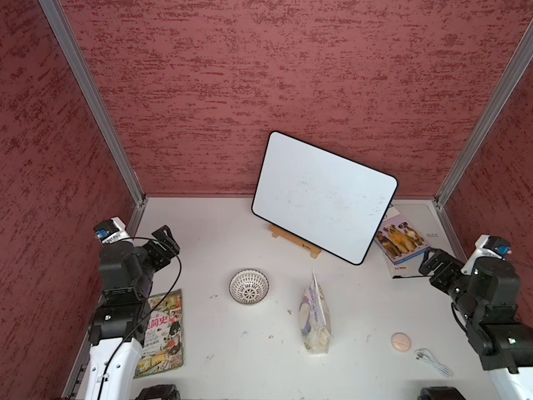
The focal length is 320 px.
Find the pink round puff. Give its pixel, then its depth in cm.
(401, 342), 86.5 cm
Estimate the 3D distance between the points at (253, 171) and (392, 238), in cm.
54.6
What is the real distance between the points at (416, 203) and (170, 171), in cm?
95.0
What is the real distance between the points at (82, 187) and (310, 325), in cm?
74.7
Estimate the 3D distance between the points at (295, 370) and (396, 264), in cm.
45.7
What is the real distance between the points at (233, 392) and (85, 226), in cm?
62.6
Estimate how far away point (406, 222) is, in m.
1.121
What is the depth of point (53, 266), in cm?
79.7
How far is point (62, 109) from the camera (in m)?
0.829
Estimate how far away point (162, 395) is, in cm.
65.3
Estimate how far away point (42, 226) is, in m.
0.754
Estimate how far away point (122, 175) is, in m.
1.151
